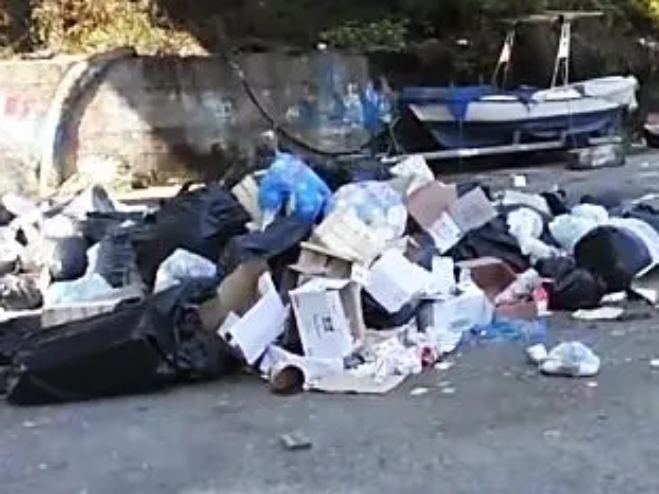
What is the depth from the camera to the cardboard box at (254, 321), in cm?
562.9
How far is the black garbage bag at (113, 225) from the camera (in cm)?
747.7
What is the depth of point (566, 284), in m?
6.645
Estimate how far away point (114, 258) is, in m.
6.750
